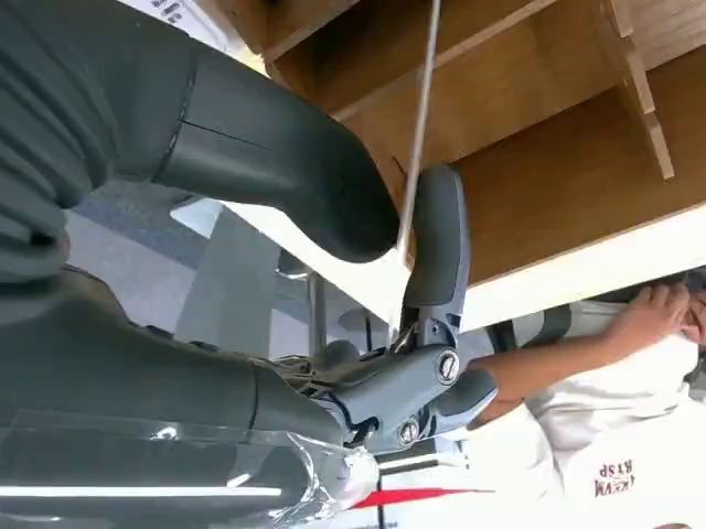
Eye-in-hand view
### Depth of the point at (526,387) from the viewer? Tell me briefly.
Roughly 80.4cm from the viewpoint.

### Depth of the point at (248,287) from the viewer? Tell me briefly.
Roughly 142.3cm from the viewpoint.

### Depth of the point at (596,278) from the viewer? Tell me briefly.
Roughly 50.5cm from the viewpoint.

### Depth of the point at (527,291) from the viewer? Tell me briefly.
Roughly 52.1cm from the viewpoint.

### Depth of the point at (160,198) from the viewer? Tell me briefly.
Roughly 157.5cm from the viewpoint.

### Depth of the point at (286,315) from the viewer? Tell me briefly.
Roughly 237.9cm from the viewpoint.

